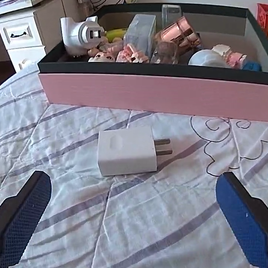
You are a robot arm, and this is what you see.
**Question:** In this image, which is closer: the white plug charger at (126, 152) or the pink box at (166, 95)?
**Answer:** the white plug charger

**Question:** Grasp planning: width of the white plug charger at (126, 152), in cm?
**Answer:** ~4.3 cm

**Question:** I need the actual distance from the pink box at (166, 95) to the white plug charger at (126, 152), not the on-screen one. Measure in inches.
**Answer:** ~3.1 in

